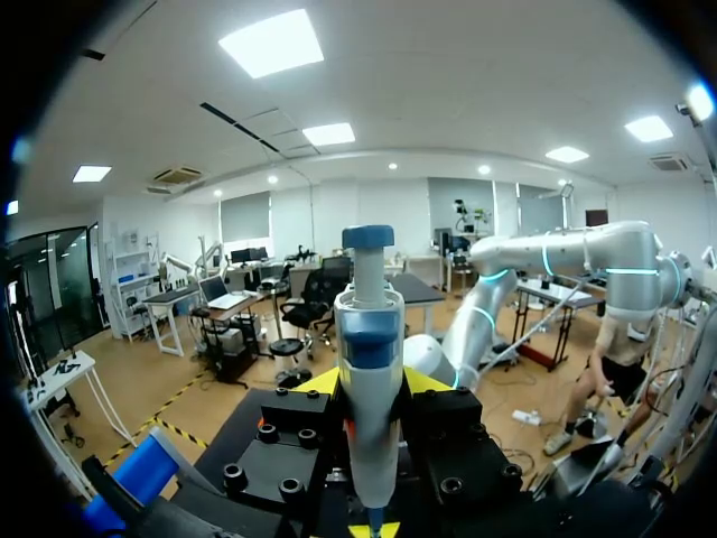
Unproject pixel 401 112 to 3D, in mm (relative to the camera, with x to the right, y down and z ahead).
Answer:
(343, -1845, 2127)

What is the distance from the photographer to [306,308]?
7.805 ft

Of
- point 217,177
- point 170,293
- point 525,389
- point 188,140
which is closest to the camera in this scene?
point 525,389

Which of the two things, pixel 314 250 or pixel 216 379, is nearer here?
pixel 216 379

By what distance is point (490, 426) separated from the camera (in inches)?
49.60

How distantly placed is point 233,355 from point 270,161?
3.01m

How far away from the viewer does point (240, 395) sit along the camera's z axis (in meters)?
1.70

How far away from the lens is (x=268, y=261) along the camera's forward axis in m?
5.17

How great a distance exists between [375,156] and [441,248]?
2.46m

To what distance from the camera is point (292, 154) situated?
3.21 meters

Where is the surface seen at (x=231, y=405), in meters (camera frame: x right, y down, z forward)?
(-1.164, 1.044, 1.546)

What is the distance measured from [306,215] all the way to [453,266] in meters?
3.39

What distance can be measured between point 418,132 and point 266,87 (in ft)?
6.65

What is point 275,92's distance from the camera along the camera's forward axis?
4.845 ft

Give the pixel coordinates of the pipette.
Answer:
(366, 326)

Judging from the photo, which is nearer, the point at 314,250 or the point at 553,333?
the point at 553,333

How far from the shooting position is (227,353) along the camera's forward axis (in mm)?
2240

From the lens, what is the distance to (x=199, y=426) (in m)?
1.22
